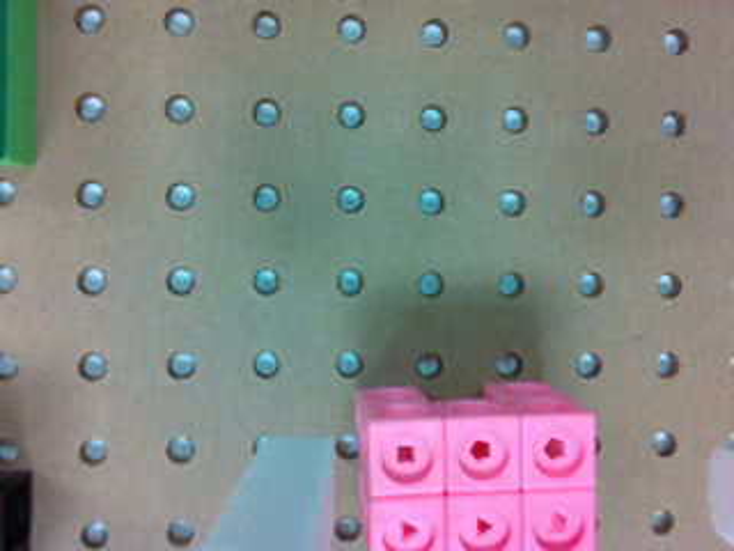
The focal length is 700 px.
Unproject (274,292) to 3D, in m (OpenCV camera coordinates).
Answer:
(-0.029, 0.006, 0.213)

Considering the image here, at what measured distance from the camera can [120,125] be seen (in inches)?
8.14

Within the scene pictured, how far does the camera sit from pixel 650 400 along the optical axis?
22.5 centimetres

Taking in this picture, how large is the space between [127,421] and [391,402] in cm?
8.0

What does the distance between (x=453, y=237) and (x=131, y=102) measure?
0.103m

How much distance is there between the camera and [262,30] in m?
0.210

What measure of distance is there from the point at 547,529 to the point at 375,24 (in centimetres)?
15.1

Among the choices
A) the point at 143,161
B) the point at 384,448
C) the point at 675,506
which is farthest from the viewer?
the point at 675,506

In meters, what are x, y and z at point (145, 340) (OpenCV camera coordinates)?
(-0.066, 0.020, 0.210)

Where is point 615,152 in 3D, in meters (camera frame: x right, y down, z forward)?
(0.077, -0.038, 0.220)

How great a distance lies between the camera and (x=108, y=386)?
21.0cm

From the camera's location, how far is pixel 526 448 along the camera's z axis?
7.13 inches

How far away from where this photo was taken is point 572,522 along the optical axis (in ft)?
0.606

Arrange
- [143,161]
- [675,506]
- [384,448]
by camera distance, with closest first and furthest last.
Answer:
[384,448]
[143,161]
[675,506]

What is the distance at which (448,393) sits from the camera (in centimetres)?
21.9

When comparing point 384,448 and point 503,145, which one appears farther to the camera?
point 503,145

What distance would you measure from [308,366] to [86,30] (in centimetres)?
11.8

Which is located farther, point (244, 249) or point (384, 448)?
point (244, 249)

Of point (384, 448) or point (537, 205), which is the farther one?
point (537, 205)

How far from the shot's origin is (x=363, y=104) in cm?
21.2

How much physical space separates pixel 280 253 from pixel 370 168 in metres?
0.037

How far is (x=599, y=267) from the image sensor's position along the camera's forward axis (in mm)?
221

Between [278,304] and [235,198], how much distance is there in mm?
34
